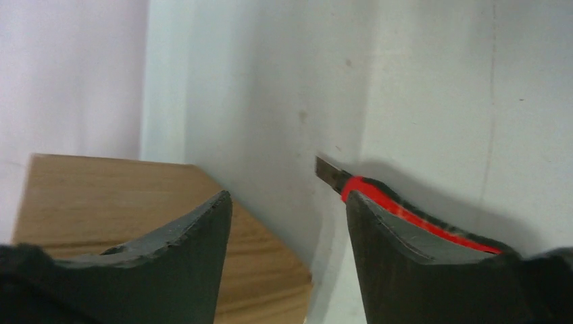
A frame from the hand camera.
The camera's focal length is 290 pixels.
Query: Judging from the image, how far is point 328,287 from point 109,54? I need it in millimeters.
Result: approx. 679 mm
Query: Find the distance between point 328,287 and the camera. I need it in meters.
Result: approx. 0.284 m
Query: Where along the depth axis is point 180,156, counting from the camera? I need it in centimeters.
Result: approx. 51.6 cm
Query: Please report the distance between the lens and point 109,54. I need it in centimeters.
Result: approx. 64.7 cm
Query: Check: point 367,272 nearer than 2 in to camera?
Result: no
